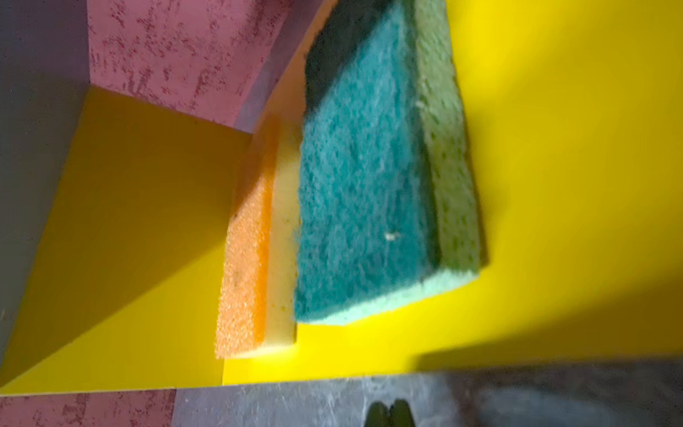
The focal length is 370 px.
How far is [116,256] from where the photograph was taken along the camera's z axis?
0.274 metres

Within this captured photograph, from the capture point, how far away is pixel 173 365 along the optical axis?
10.61 inches

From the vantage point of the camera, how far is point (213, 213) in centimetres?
31.4

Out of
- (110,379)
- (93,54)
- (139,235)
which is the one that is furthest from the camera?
(93,54)

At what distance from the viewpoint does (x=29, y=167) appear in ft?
0.723

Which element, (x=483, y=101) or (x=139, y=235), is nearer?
(x=483, y=101)

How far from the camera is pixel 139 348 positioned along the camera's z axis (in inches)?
10.37

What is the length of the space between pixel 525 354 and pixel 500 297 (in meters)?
0.012

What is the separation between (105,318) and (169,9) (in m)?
0.302

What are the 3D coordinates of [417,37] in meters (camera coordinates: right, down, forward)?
(0.022, -0.046, 0.101)

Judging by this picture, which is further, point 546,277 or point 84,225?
point 84,225

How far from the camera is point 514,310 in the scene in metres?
0.074

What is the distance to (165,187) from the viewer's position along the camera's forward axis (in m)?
0.302

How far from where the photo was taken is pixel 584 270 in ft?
0.206

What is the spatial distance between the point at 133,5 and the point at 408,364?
0.449 m

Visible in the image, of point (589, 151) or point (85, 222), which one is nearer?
point (589, 151)

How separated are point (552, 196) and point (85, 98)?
13.04 inches

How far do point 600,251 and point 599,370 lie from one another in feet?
0.080

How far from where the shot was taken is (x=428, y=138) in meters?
0.088

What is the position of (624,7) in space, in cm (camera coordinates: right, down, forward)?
(5.3, -3.6, 6.3)

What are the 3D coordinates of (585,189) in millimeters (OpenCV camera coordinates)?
(46, -4, 65)

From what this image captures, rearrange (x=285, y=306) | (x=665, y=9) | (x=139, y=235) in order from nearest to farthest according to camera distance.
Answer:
(x=665, y=9), (x=285, y=306), (x=139, y=235)
